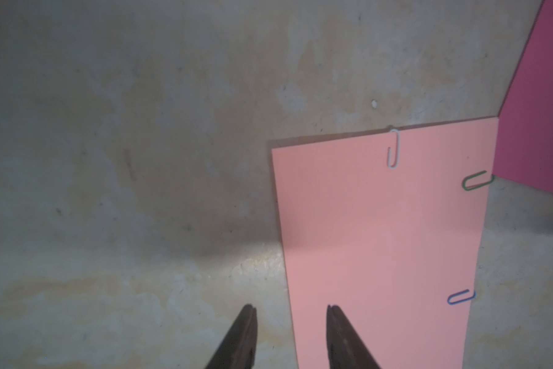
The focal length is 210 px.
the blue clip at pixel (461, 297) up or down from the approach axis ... down
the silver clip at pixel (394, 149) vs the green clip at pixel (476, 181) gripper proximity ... silver clip
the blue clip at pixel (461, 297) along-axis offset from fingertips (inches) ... 1.9
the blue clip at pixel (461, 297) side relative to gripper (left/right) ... right
